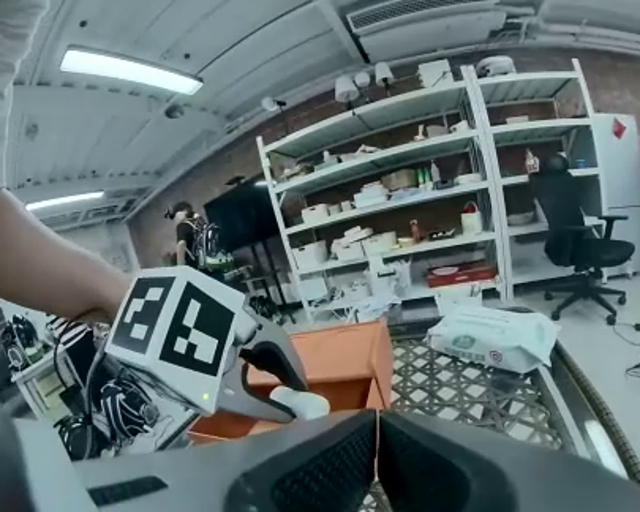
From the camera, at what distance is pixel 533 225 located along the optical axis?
1517mm

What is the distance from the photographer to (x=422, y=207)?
236.6 centimetres

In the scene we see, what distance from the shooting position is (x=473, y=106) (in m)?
1.514

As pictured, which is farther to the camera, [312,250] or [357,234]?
[312,250]

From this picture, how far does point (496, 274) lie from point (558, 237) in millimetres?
709

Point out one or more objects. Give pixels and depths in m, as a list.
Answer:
- orange box wall (348, 362): 0.298 m
- white packet (492, 337): 0.261 m

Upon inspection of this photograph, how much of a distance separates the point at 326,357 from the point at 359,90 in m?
2.407

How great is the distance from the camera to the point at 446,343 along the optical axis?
0.322 meters

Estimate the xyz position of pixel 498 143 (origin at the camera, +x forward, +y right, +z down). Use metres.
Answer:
(1.853, 1.657, -1.193)

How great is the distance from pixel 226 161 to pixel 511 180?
3.570 meters

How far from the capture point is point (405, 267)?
198.1cm

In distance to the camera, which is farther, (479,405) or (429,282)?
(429,282)

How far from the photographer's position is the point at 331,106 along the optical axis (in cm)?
270.1

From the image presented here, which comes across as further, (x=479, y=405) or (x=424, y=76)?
(x=424, y=76)

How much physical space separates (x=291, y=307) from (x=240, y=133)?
2.527 meters

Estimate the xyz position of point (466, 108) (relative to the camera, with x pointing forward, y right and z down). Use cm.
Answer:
(195.1, 136.2, -155.3)

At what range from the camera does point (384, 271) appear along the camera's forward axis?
6.750ft

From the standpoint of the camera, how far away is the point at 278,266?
332.8cm
